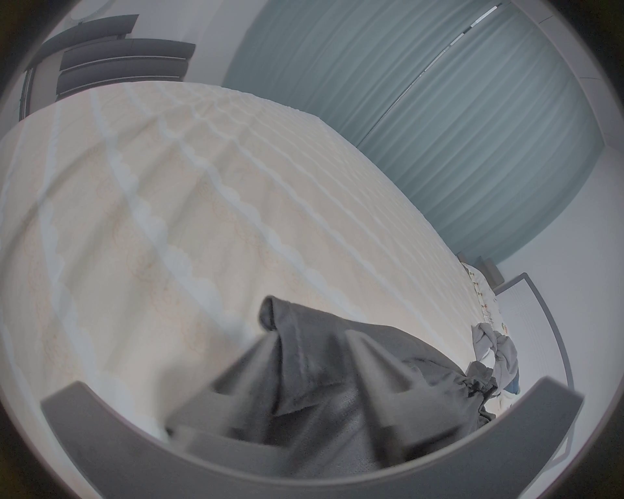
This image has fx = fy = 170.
> What's the camera depth reading for the spot at pixel (313, 163)? Tell me briefly.
Looking through the camera, the spot at pixel (313, 163) is about 30.8cm away.
> What's the camera depth reading for the spot at pixel (244, 234)? Tell me briefly.
Looking through the camera, the spot at pixel (244, 234) is about 13.1cm away.
> What's the camera depth reading for the spot at pixel (297, 158)? Tell me briefly.
Looking through the camera, the spot at pixel (297, 158) is about 28.3cm away.
> What's the camera depth reading for the spot at pixel (214, 366)? Tell me briefly.
Looking through the camera, the spot at pixel (214, 366) is about 7.1cm away.
> What's the camera depth reading for the spot at pixel (389, 161)? Tell me briefly.
Looking through the camera, the spot at pixel (389, 161) is about 114.1cm away.
> What's the camera depth reading for the spot at pixel (309, 160)? Tell me briefly.
Looking through the camera, the spot at pixel (309, 160) is about 30.6cm away.
